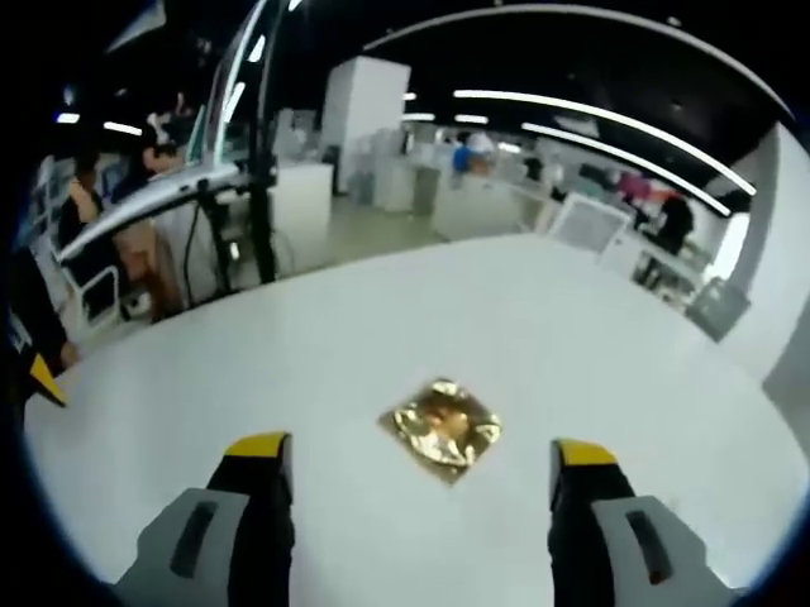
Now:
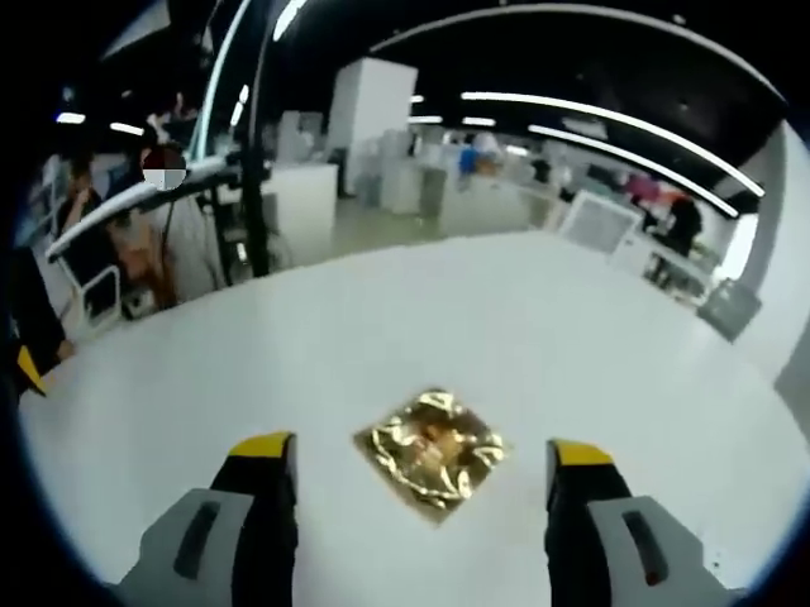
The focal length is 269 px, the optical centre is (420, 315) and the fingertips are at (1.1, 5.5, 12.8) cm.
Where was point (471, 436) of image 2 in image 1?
[474, 416]
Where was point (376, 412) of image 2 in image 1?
[396, 398]
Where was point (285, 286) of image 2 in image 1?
[297, 291]
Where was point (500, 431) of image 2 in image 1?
[497, 412]
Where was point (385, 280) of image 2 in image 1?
[391, 283]
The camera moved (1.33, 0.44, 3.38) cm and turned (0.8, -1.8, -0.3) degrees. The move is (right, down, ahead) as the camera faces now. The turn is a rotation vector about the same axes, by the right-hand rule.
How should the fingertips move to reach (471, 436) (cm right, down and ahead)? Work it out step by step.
Match in image 1: (474, 416)
Lens distortion: too large to triangulate
Depth: about 13.7 cm
Right of the camera: about 2.8 cm
Down from the camera: about 6.8 cm
Offset = (right, down, depth) - fingertips = (2.8, 6.8, 13.7) - (1.1, 5.5, 12.8) = (1.7, 1.3, 0.9) cm
Would closing now pinch that exact spot? maybe
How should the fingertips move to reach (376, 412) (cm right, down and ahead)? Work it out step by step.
Match in image 1: (396, 398)
Lens distortion: small
Without the rotation = (396, 398) rotated by (-0.8, 1.8, 0.3) degrees = (404, 402)
Parallax in x = 404 - 376 = 28 px
Pixels from centre = 404 - 420 = -16 px
Depth = (focal length * move right - pixels from centre * move ahead) / parallax = (269 * 1.33 - (-16) * 3.38) / 28 = (357.77 - (-54.08)) / 28 = 411.85 / 28 = 14.7 cm
Right of the camera: about -2.5 cm
Down from the camera: about 5.6 cm
Offset = (right, down, depth) - fingertips = (-2.5, 5.6, 14.7) - (1.1, 5.5, 12.8) = (-3.6, 0.1, 1.9) cm
Would closing now pinch that exact spot? no
